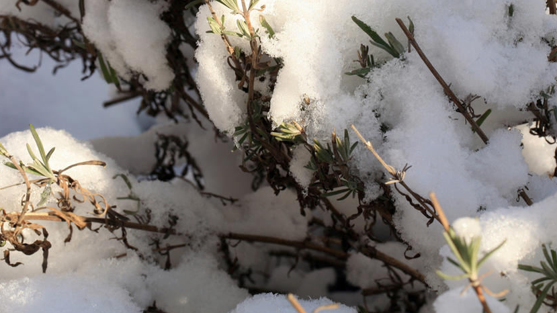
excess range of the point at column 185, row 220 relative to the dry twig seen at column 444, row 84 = 120 mm
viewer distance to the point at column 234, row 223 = 533 mm
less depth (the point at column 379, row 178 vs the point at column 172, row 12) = the point at column 379, row 178
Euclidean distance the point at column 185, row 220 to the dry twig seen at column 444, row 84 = 195 mm
